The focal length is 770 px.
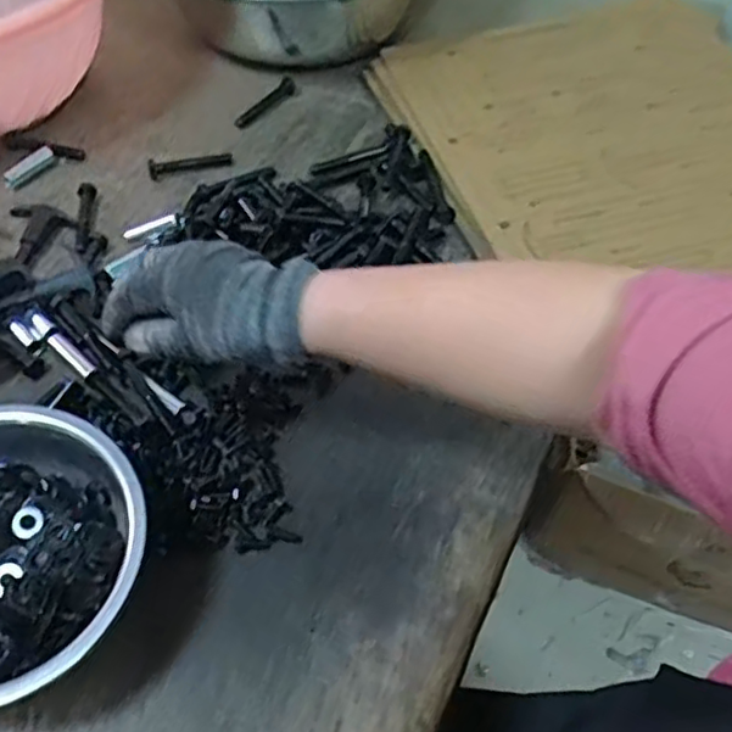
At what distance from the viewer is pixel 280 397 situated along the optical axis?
53.9cm

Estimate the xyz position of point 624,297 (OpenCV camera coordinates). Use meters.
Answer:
(0.116, -0.030, 0.364)

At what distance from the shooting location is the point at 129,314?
451 millimetres

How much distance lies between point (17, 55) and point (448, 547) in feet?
1.88

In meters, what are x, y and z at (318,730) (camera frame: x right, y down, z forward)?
(-0.026, 0.199, 0.403)

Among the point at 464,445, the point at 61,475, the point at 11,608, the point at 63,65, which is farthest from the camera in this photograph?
the point at 63,65

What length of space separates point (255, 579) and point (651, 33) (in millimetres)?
682

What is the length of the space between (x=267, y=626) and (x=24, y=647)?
0.14 meters

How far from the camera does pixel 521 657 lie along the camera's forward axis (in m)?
1.20

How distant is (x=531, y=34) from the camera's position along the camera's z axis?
0.83 meters

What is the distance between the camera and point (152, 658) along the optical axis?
0.43 meters

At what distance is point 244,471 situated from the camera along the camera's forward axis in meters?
0.50

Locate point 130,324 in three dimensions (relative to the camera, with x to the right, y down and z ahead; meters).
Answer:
(-0.141, -0.024, 0.455)

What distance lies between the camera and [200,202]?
66.0 centimetres

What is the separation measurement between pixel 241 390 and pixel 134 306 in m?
0.12

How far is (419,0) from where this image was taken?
80.6cm

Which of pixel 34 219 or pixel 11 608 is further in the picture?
pixel 34 219

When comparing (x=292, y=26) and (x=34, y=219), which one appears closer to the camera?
(x=34, y=219)

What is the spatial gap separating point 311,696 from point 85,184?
0.49m

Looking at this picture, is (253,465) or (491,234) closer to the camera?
(253,465)

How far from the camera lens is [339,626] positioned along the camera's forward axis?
441mm

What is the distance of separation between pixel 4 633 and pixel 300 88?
1.979 feet

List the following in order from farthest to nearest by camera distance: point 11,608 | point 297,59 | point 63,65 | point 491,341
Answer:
1. point 297,59
2. point 63,65
3. point 11,608
4. point 491,341
